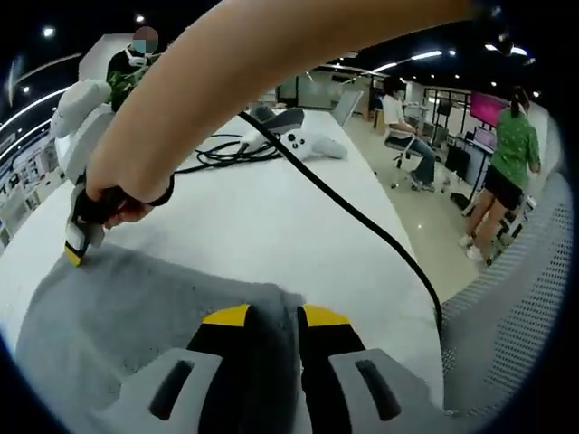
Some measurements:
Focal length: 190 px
Please report the distance between the lens and the gray towel at (x=136, y=307). Measure in centimetres. A rough figure will do.
Answer: ~11 cm
I'd like the distance from the camera to the point at (x=130, y=300). Measure in centimetres. A rough figure will do.
Answer: ~12 cm
please estimate depth for the point at (x=362, y=76)
Measure in centimetres. A rough figure will do.
Answer: ~473 cm
Please tell me the depth of the point at (x=404, y=245) as seen from the camera. Measure in centimetres. A rough figure will do.
Answer: ~18 cm
